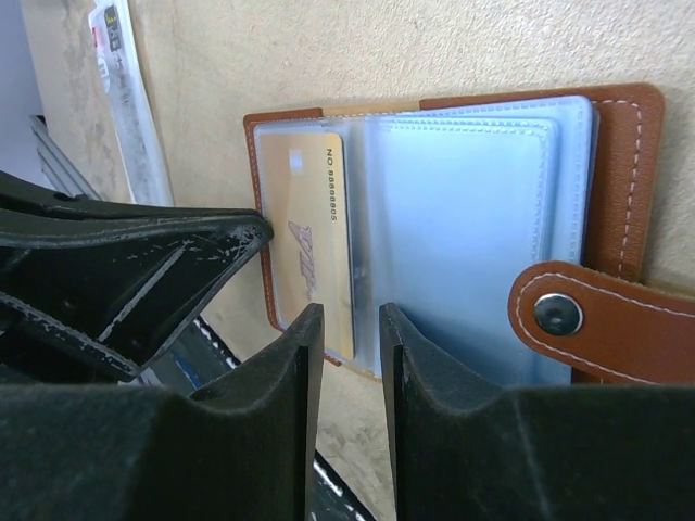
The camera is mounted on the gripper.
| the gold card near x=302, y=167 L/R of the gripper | left |
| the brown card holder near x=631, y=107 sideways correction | right by 6 cm |
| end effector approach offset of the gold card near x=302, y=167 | 5 cm |
